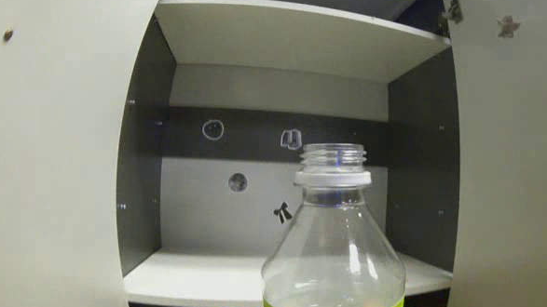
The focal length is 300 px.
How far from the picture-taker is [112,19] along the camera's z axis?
23.9cm

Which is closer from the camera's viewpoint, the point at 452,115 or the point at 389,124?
the point at 452,115

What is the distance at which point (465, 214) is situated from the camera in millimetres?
355

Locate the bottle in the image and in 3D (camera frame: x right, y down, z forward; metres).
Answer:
[334, 302], at (0.019, 0.059, 0.090)

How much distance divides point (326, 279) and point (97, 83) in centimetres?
27.6

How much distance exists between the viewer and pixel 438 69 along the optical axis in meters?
0.464

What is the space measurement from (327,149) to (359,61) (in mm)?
526

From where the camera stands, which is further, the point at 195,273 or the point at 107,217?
the point at 195,273

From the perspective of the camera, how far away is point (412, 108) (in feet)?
1.801

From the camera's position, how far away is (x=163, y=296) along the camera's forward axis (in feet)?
0.981

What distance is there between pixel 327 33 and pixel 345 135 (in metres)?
0.257

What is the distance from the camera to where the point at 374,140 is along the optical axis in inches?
25.16

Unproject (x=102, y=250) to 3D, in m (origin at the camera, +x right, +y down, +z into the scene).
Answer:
(-0.184, 0.106, 0.258)

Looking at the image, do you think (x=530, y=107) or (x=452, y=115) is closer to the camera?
(x=530, y=107)

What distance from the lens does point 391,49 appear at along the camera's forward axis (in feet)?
1.630

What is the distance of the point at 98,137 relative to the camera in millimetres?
264

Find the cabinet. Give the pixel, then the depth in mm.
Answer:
[287, 37], 499 mm

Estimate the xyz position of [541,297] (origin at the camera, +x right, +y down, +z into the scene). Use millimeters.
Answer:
(287, 178, 188)

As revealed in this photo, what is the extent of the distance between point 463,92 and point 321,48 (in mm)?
277
